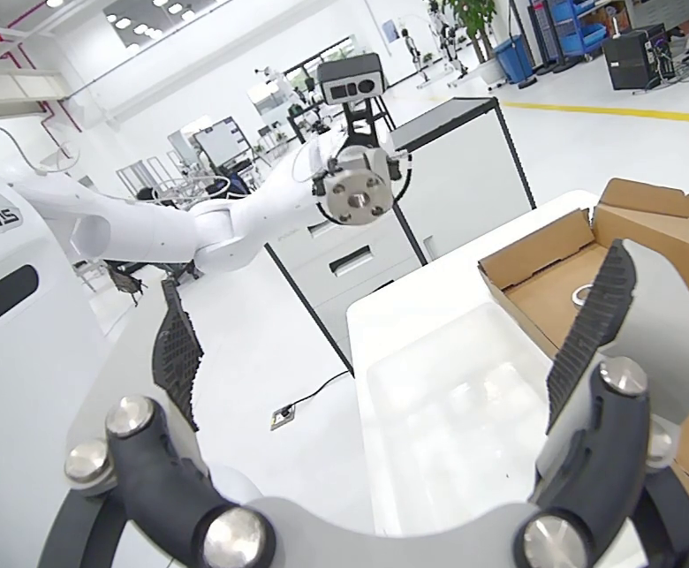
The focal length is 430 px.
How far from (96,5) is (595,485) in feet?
26.63

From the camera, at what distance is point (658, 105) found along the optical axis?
2666mm

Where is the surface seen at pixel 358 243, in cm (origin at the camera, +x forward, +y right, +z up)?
(123.7, 2.8, 11.5)

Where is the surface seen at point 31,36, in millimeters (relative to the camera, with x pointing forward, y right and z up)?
(6297, -4529, 3553)

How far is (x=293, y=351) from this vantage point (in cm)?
264.1

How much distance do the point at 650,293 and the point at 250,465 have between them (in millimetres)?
2107

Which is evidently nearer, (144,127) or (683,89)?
(683,89)

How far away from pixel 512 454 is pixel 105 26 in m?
7.87

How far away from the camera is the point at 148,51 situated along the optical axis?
6.27 metres

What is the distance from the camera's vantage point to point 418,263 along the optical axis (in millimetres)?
1273

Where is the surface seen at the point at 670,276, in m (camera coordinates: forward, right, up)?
(0.076, 0.064, 0.001)

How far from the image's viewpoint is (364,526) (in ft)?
4.51

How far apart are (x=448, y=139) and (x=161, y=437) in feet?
3.70

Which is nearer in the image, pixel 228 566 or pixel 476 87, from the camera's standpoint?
pixel 228 566

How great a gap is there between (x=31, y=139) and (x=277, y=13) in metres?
3.87

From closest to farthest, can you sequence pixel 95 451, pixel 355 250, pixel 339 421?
1. pixel 95 451
2. pixel 355 250
3. pixel 339 421

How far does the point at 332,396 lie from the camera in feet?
6.69

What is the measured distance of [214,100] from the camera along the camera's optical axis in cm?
647.6

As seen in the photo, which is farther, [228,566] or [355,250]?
[355,250]

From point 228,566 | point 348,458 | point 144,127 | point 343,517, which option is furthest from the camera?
point 144,127

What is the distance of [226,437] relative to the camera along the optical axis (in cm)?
229.4

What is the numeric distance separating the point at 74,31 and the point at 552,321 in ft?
26.19

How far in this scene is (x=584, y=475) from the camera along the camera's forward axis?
0.06 meters
